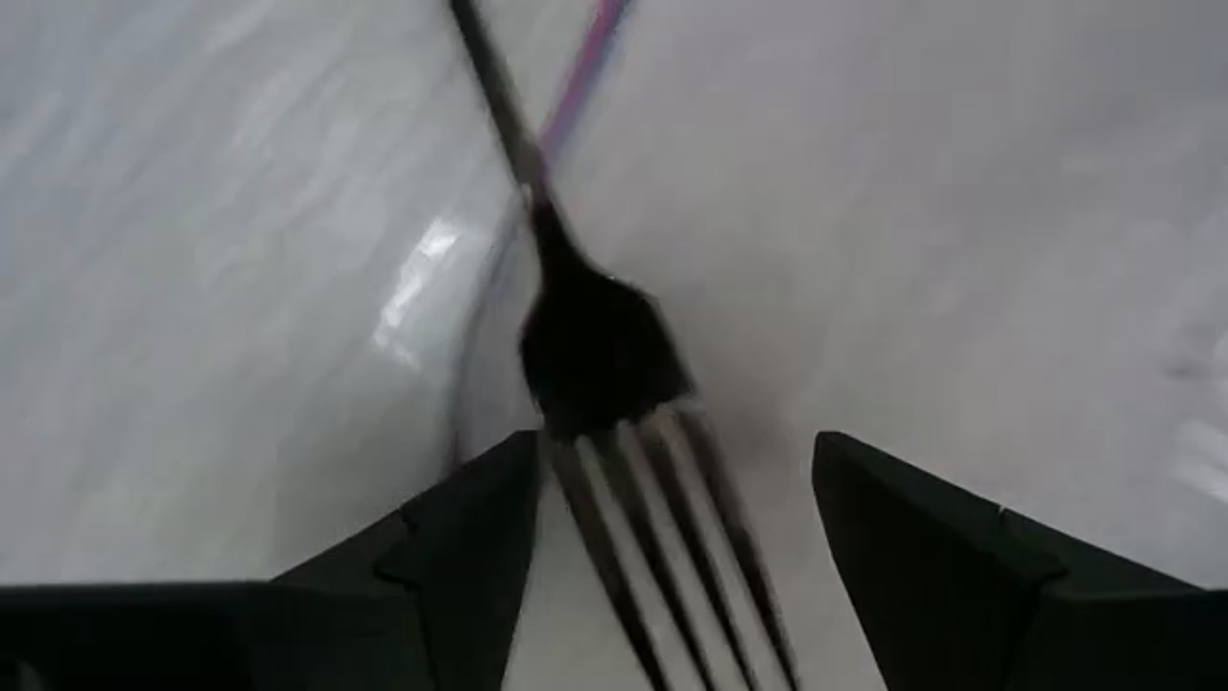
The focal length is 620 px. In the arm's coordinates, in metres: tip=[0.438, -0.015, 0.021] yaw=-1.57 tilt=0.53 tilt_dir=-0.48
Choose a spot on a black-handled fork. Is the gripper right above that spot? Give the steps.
Black-handled fork: at (607, 377)
Going straight down, the gripper lands at: (663, 457)
Gap right in the image ≈ -0.011 m
Gap up in the image ≈ 0.015 m
Image right, in the arm's axes = (cos(yaw), sin(yaw)) = (cos(-1.57), sin(-1.57)) = (0.001, -1.000)
Image up, in the arm's axes = (-sin(yaw), cos(yaw)) = (1.000, 0.001)
Move = gap right · image right + gap up · image up = -0.011 · (0.001, -1.000) + 0.015 · (1.000, 0.001) = (0.015, 0.011) m
Target = tip + move = (0.438, -0.015) + (0.015, 0.011) = (0.453, -0.004) m
Length of the move = √(0.015² + 0.011²) = 0.019 m
Lined up (within 0.02 m)? 0.019 < 0.02, so yes
